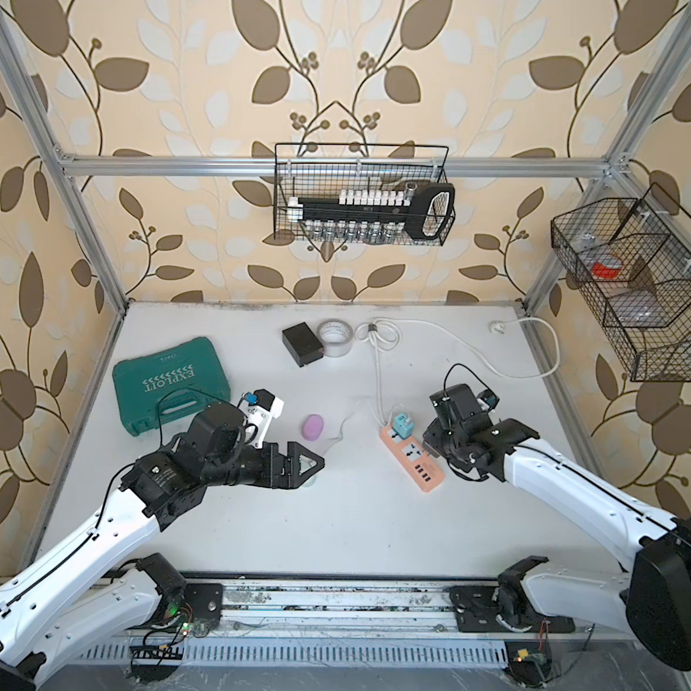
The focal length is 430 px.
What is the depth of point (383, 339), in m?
1.112
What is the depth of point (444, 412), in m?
0.686
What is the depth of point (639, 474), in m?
0.873
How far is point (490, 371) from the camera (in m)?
1.062
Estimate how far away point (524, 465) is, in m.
0.557
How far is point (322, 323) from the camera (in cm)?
113.0
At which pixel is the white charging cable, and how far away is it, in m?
(363, 411), 0.998 m
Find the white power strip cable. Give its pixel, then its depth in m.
(496, 327), 1.145 m
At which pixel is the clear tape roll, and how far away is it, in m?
(336, 336), 1.148 m
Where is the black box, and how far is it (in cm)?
(306, 347), 107.9 cm
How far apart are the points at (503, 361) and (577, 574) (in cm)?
61.3
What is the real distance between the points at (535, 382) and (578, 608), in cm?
60.6
